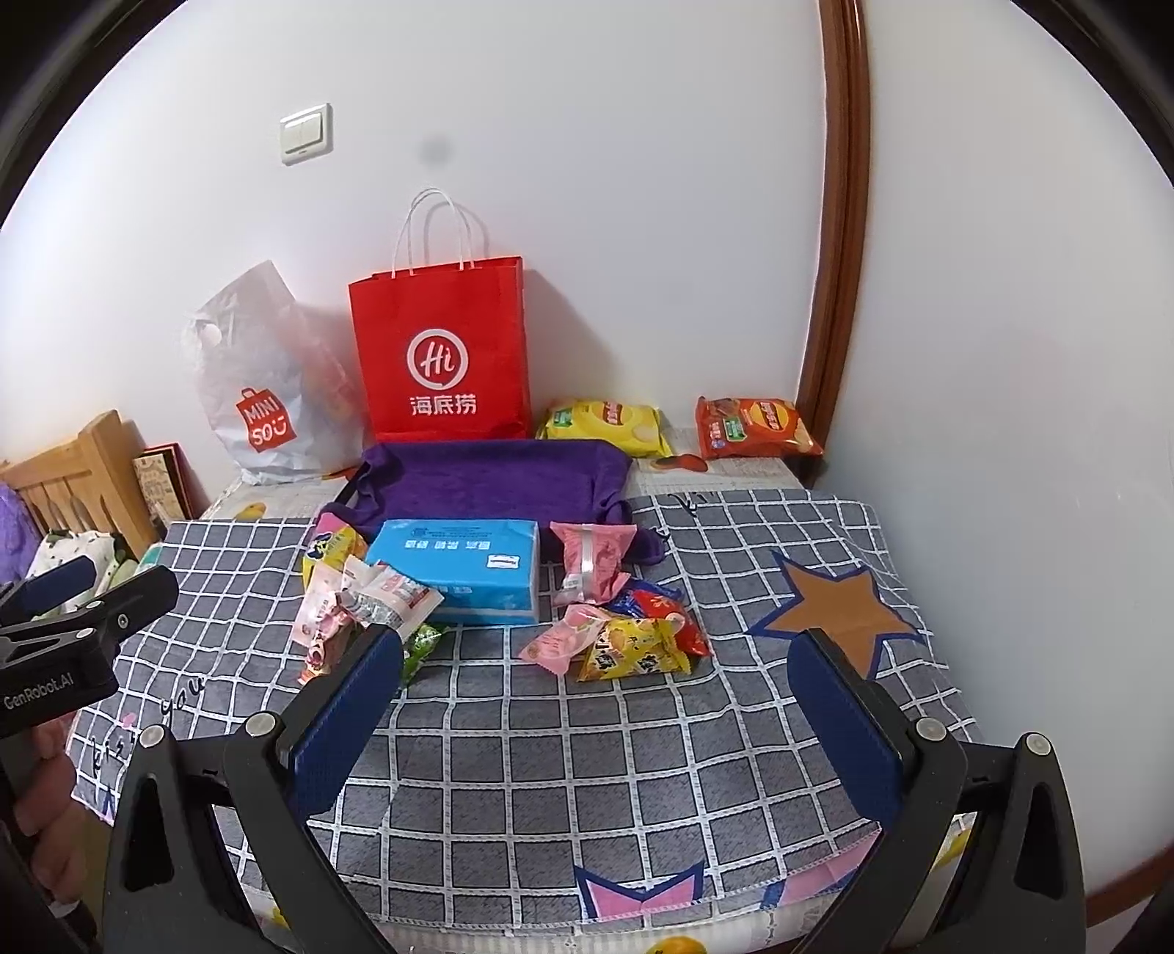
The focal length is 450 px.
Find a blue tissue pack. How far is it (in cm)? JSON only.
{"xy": [459, 569], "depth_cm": 35.9}
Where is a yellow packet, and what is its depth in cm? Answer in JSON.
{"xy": [635, 650], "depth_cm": 32.1}
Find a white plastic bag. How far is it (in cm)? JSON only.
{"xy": [272, 390], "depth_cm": 48.8}
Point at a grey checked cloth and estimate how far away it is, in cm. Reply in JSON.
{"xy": [558, 764], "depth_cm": 27.2}
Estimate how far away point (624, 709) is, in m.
0.306
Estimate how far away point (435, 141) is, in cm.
45.1
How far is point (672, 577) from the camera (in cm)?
43.0
